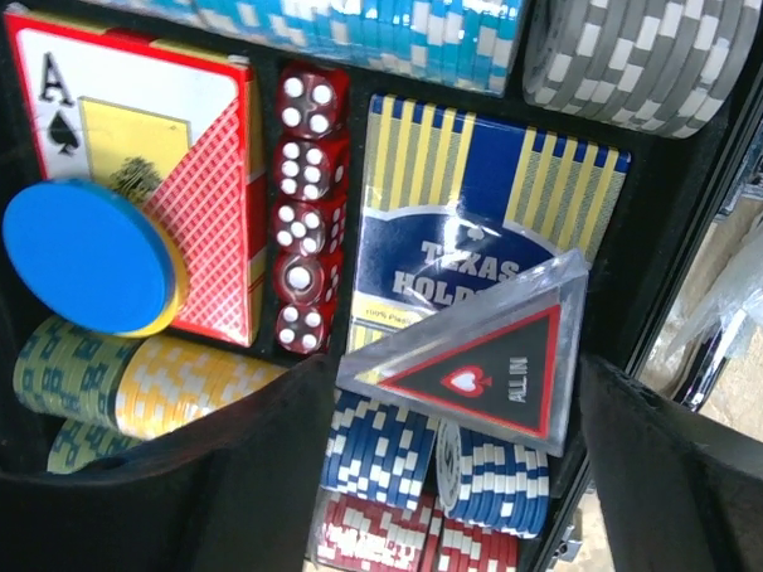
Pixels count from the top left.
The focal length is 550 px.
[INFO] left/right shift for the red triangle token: Right: 0.8 cm
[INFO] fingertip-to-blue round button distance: 11.2 cm
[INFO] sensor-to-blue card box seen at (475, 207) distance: 14.4 cm
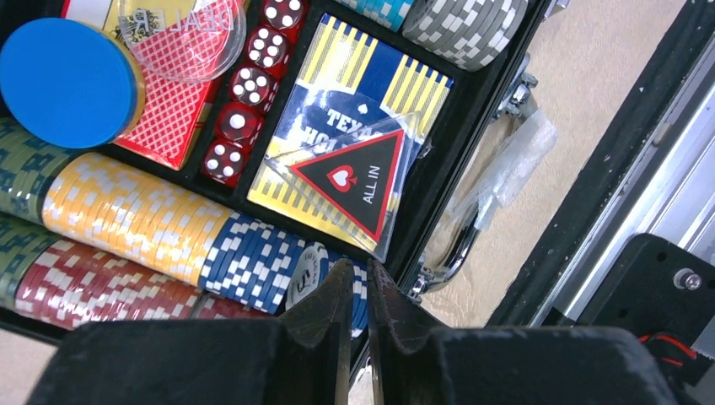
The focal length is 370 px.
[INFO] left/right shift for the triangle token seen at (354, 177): Left: 0.2 cm
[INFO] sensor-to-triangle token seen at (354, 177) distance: 16.4 cm
